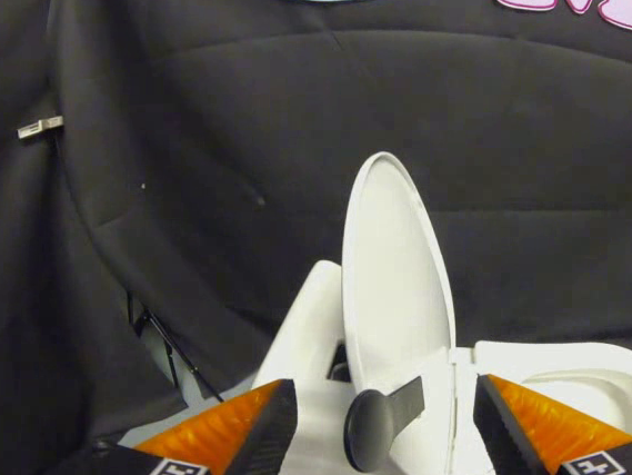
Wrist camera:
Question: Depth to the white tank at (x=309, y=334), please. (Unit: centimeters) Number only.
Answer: 45.0

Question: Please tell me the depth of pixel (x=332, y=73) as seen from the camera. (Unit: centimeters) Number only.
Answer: 60.2

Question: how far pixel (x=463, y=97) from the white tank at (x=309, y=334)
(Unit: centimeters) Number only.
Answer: 53.0

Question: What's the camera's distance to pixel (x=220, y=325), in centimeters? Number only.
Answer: 120.8

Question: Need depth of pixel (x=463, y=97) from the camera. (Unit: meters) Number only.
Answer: 0.567

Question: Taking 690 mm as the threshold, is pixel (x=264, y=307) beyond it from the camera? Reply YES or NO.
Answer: YES

